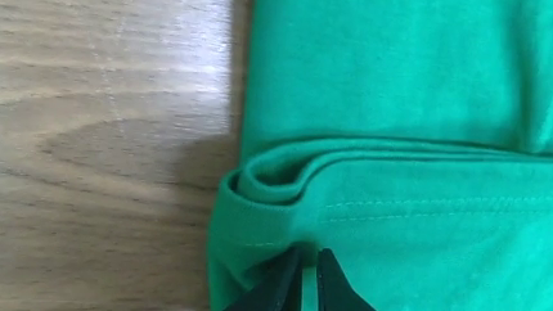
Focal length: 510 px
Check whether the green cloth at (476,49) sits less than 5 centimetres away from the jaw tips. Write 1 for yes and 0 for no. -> 0
